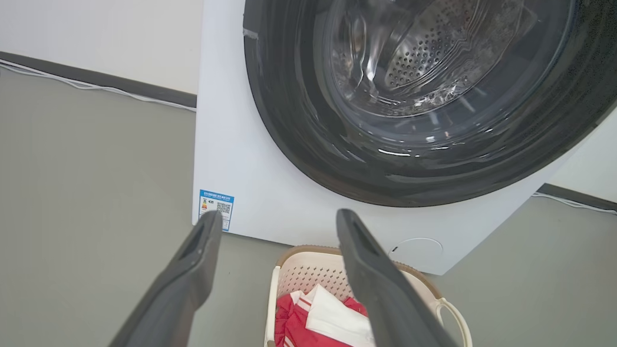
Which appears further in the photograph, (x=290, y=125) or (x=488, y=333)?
(x=488, y=333)

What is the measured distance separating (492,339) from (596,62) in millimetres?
556

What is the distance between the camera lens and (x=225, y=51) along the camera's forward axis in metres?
0.36

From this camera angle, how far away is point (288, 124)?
417 millimetres

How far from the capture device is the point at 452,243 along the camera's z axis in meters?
0.63

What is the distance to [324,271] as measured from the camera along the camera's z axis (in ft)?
1.72

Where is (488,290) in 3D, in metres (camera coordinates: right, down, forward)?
(0.435, 0.284, 0.725)

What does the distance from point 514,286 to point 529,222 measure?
0.33 metres

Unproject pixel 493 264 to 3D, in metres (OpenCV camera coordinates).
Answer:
(0.488, 0.243, 0.796)

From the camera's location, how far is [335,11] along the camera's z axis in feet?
1.16

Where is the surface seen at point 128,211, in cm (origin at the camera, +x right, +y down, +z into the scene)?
(-40.0, 8.4, 59.7)

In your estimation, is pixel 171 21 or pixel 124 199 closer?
pixel 124 199

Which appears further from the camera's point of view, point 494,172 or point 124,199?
point 124,199

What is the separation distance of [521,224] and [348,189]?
0.79m

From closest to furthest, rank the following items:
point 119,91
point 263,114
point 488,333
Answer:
point 263,114 → point 488,333 → point 119,91

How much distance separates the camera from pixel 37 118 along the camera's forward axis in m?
0.71

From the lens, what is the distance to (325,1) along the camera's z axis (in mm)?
336

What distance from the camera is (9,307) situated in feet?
1.31

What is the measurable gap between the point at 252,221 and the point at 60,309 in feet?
1.17

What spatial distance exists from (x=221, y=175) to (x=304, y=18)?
295 millimetres

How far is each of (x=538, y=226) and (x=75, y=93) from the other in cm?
155.5

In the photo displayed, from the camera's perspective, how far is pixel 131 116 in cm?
82.7

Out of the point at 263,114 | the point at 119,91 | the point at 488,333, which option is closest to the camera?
the point at 263,114
